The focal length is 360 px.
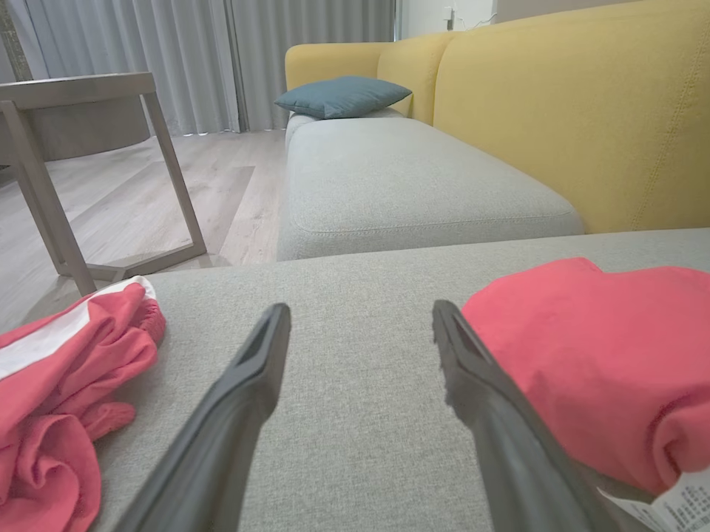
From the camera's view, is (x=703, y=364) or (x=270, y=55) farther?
(x=270, y=55)

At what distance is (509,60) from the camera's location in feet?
3.178

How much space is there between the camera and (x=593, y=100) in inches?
26.83

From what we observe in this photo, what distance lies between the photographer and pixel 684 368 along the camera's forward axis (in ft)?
0.413

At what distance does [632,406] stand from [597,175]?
0.683 metres

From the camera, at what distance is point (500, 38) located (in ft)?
3.429

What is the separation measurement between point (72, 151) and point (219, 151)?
2138 mm

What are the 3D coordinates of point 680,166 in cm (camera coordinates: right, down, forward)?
(52.6, -16.2, 56.5)

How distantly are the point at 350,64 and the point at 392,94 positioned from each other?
45.14 inches

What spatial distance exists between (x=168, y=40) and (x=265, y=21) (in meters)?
0.849

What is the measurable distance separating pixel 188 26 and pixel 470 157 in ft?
10.819

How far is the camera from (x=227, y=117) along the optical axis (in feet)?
11.404

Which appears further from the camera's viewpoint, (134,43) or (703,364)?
(134,43)

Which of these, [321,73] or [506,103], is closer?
[506,103]

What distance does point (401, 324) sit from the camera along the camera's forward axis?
1.006 ft

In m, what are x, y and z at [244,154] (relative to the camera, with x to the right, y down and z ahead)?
(-0.810, -0.822, 2.687)

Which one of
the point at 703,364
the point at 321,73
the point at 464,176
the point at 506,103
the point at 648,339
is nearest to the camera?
the point at 703,364

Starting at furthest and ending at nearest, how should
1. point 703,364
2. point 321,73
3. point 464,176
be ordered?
point 321,73
point 464,176
point 703,364

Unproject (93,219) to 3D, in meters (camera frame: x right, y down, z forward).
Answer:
(-1.174, -0.211, 1.617)

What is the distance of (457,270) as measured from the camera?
0.390 meters

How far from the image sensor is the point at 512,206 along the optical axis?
0.652 meters

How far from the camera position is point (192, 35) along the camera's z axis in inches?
123.49

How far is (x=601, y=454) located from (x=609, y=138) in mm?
678
